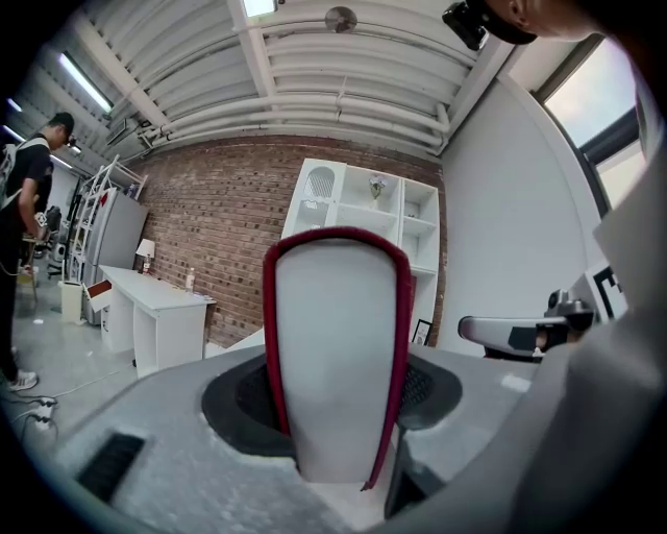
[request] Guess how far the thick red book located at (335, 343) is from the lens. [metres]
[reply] 0.064 metres.
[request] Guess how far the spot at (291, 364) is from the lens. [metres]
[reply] 0.063 metres.
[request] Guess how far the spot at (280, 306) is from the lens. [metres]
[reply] 0.067 metres.
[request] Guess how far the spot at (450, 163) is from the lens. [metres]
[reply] 1.268 metres.
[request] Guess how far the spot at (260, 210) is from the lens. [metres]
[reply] 1.269 metres.
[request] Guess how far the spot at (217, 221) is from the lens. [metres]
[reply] 1.250 metres.
